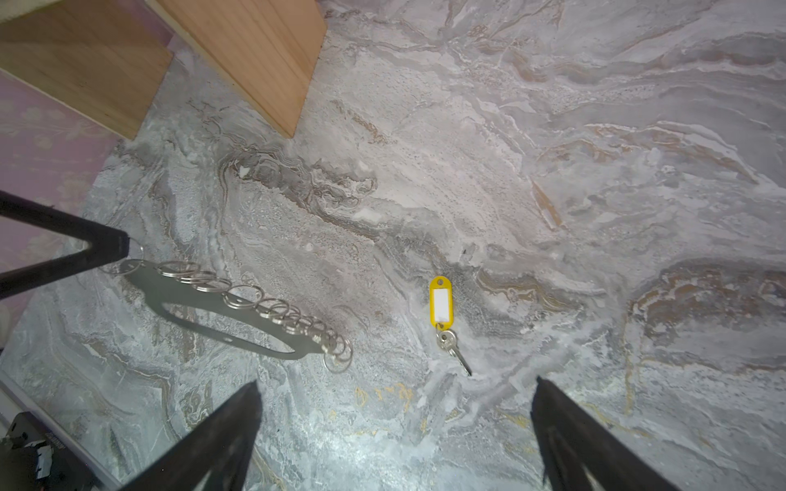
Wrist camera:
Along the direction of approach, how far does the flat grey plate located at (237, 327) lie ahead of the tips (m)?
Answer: 0.196 m.
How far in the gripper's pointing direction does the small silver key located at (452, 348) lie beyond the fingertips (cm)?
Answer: 12.3 cm.
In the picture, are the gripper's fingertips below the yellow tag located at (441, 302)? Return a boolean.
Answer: True.
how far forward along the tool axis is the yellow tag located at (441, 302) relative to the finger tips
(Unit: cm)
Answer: 15.1 cm.
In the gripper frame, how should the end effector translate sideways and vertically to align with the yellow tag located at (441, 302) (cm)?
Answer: 4.8 cm right, 8.5 cm down.
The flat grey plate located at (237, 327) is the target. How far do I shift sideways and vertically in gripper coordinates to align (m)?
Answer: 0.189 m left, 0.154 m down.
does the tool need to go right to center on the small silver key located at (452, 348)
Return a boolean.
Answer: True
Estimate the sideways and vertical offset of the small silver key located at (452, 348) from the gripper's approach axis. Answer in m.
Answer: 0.055 m right, 0.111 m down.
